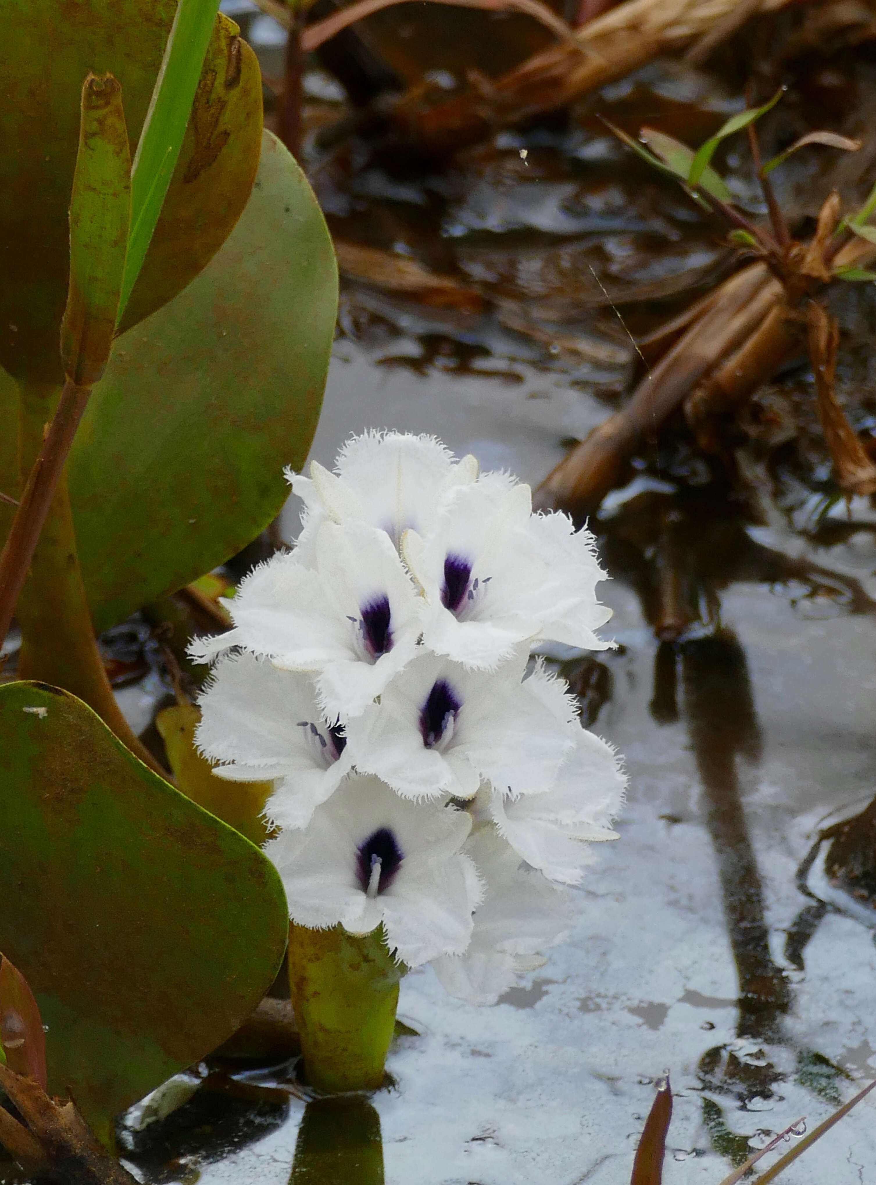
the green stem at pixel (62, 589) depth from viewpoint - 378 mm
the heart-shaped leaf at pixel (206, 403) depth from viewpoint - 399 mm
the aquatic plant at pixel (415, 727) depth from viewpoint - 315 mm
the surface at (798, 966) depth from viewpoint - 388 mm
